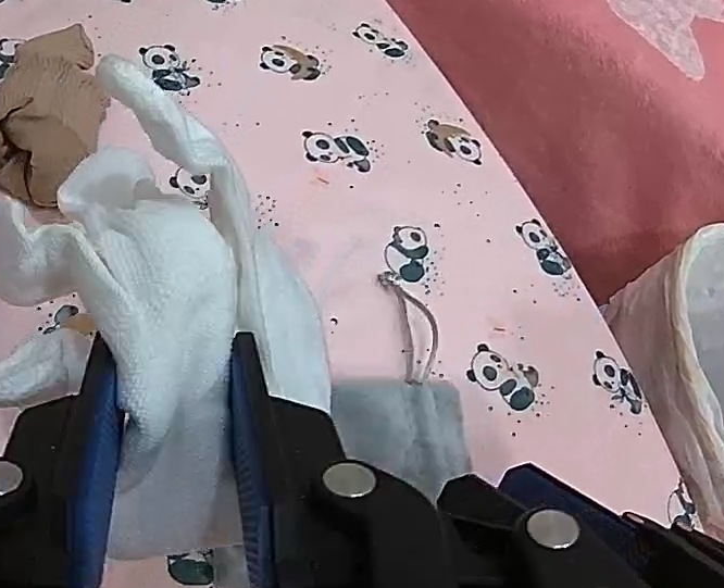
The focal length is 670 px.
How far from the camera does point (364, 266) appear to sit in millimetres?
293

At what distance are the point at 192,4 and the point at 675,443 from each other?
0.357 meters

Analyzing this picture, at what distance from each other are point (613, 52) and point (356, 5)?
0.647 feet

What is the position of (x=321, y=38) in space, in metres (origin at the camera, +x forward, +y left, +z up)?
(0.378, 0.020, 0.150)

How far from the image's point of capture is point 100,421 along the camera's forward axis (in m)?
0.088

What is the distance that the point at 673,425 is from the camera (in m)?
0.314

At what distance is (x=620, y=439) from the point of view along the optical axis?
293mm

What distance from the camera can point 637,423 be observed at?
30.3 centimetres

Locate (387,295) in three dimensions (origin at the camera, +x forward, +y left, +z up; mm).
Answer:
(289, -11, -1)

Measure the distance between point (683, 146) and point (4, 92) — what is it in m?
0.444

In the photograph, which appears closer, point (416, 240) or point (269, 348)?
point (269, 348)

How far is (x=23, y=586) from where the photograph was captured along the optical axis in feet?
0.205

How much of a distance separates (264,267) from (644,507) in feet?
0.780

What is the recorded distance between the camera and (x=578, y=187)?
0.511 m

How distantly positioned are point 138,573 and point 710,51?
57.5cm

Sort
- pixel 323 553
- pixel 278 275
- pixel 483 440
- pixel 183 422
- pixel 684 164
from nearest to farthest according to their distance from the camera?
1. pixel 323 553
2. pixel 183 422
3. pixel 278 275
4. pixel 483 440
5. pixel 684 164

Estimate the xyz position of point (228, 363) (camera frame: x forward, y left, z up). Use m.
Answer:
(0.113, 0.022, -0.012)

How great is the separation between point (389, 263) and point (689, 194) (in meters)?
0.296

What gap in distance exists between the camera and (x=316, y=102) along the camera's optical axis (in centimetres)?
34.1

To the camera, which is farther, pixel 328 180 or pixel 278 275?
pixel 328 180

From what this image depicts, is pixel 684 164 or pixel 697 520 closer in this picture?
pixel 697 520

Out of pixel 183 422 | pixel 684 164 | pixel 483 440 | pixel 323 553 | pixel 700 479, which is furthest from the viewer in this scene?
pixel 684 164

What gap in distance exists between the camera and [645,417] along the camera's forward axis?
1.005 ft
